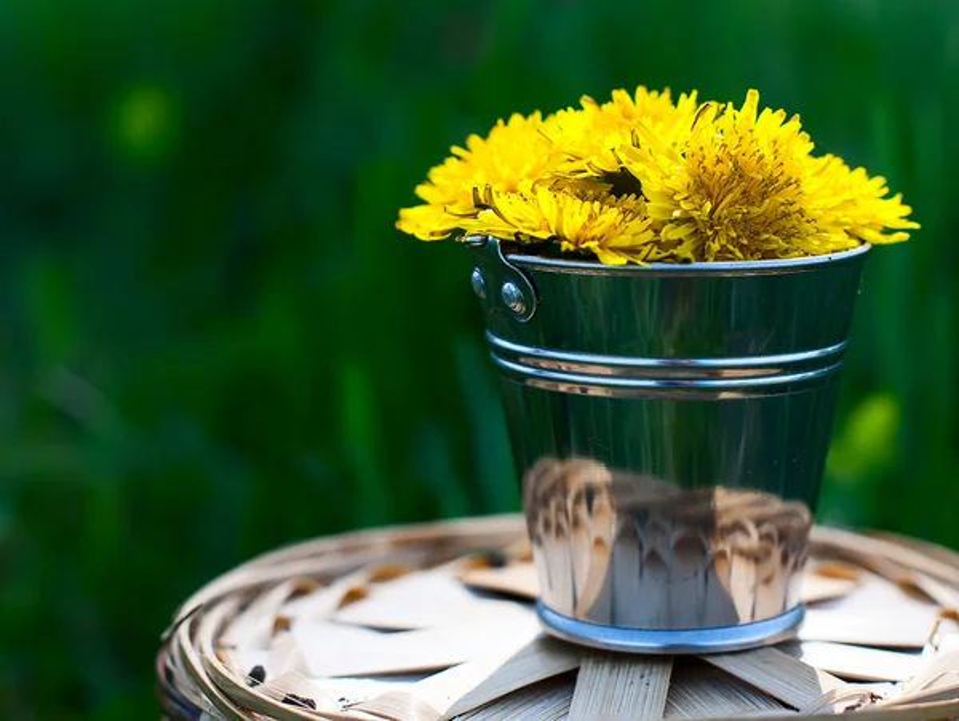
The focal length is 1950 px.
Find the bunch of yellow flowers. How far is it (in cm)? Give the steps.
Position in the image: (656, 183)
Edges: (430, 178), (900, 197)
Span in pixels = √((900 - 430)² + (197 - 178)²) = 470 px
True span ≈ 9.7 cm
Distance from the camera = focal length · true span / span in pixels = 1950 · 9.7 / 470 = 40.2 cm
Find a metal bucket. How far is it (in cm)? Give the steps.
Position in the image: (668, 435)
Edges: (656, 266), (684, 649)
Span in pixels = √((684 - 656)² + (649 - 266)²) = 384 px
True span ≈ 8.2 cm
Distance from the camera = focal length · true span / span in pixels = 1950 · 8.2 / 384 = 41.6 cm
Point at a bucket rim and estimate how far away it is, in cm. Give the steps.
Position in the image: (689, 266)
Edges: (510, 262), (871, 246)
Span in pixels = √((871 - 510)² + (262 - 246)²) = 361 px
True span ≈ 7.4 cm
Distance from the camera = focal length · true span / span in pixels = 1950 · 7.4 / 361 = 40.0 cm
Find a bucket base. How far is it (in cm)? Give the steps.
Position in the image: (672, 637)
Edges: (547, 630), (790, 633)
Span in pixels = √((790 - 547)² + (633 - 630)²) = 243 px
True span ≈ 5.3 cm
Distance from the camera = focal length · true span / span in pixels = 1950 · 5.3 / 243 = 42.5 cm
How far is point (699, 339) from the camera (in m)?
0.398
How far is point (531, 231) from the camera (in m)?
0.397
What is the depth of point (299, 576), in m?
0.498
